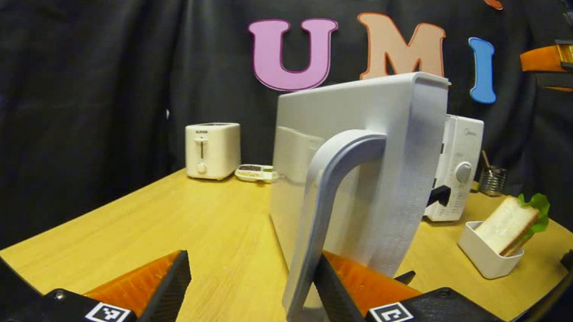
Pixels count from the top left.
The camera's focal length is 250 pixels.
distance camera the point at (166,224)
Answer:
374 mm.
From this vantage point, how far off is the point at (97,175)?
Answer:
515 mm.
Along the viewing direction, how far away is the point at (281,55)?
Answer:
776 mm.
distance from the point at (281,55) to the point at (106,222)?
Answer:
762 mm.
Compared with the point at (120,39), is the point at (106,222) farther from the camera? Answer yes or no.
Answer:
No.
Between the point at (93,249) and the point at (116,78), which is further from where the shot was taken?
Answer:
The point at (116,78).
